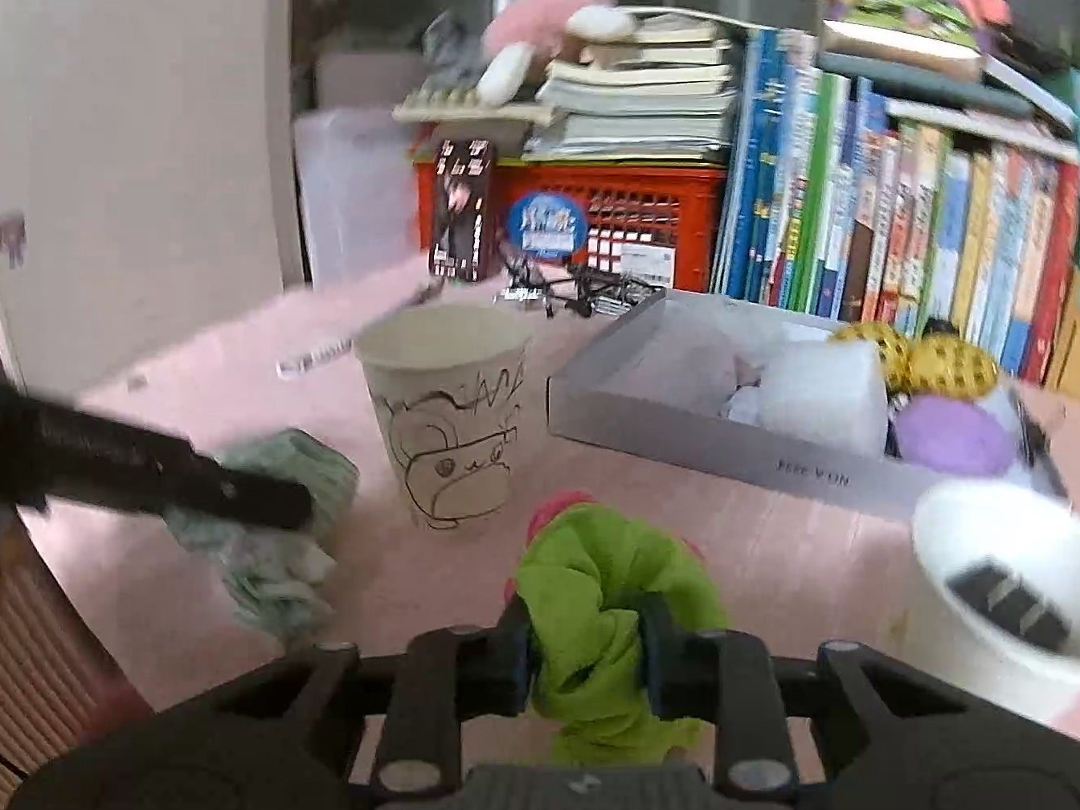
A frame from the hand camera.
<question>Pretend the robot grabs the grey shallow box at x=644, y=428 and brings it to the white cup at x=443, y=370. Does the gripper carry it left or right in the frame?</question>
<answer>Left</answer>
<question>If the grey shallow box at x=644, y=428 had to go to where the lime cloth at x=591, y=562 is, what would the move be in the camera's left/right, up/down and forward/back directions?</question>
<answer>0.030 m to the left, then 0.039 m down, then 0.190 m back</answer>
<question>If the robot picked up the white cup at x=443, y=370 and carried it over to the lime cloth at x=591, y=562, would it move up or down in the image?</question>
<answer>Down</answer>
<question>Judging by depth from the camera, is the white cup at x=443, y=370 closer or farther than the lime cloth at x=591, y=562?</question>
<answer>Farther</answer>
<question>Is the white cup at x=443, y=370 wider than 0.097 m across?</question>
<answer>No</answer>
